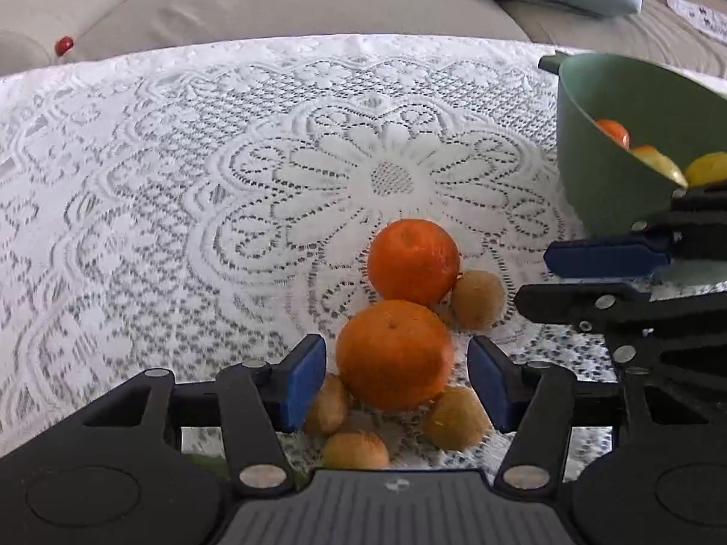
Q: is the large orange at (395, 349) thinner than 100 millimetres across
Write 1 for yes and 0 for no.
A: 1
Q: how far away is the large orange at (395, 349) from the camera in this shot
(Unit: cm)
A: Looks like 16.2 centimetres.
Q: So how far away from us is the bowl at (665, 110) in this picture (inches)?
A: About 12.3 inches.
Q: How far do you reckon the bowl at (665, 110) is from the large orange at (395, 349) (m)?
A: 0.307 metres or so.
